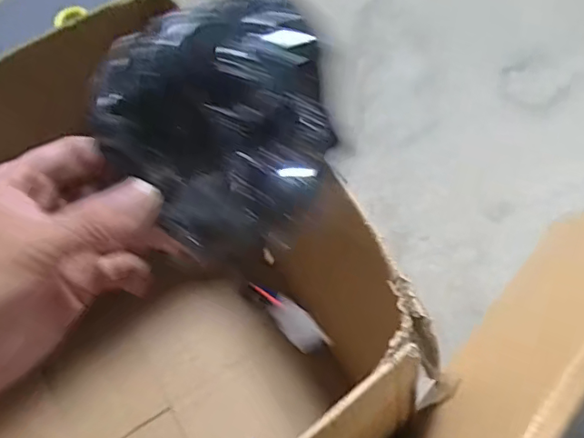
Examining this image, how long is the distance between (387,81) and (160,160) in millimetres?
781

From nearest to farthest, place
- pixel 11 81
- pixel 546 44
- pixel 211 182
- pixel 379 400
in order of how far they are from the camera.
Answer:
pixel 211 182 → pixel 379 400 → pixel 11 81 → pixel 546 44

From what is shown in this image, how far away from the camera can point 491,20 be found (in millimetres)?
1017

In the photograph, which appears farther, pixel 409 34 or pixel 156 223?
pixel 409 34

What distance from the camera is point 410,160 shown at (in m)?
0.92

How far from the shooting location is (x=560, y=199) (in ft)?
2.70

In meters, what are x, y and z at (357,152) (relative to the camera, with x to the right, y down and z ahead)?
(0.109, -0.111, 0.923)

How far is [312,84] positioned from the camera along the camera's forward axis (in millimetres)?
275

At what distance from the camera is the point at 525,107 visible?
3.089 feet

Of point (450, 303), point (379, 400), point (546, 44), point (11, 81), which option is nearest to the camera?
point (379, 400)

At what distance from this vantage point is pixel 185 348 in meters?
0.78

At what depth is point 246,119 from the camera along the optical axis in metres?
0.26

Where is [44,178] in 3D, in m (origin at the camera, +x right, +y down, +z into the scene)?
(-0.125, -0.020, 0.292)

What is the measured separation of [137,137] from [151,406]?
57.1cm

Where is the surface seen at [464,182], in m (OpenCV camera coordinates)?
(0.278, -0.059, 0.882)

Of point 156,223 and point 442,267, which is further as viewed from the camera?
point 442,267

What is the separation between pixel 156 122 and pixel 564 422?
0.937ft

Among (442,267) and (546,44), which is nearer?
(442,267)

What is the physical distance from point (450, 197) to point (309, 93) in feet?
2.12

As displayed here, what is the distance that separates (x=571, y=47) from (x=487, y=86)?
0.18m

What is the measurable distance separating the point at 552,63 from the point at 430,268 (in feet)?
1.57

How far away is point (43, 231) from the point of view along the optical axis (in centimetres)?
26.1

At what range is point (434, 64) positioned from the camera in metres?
0.99
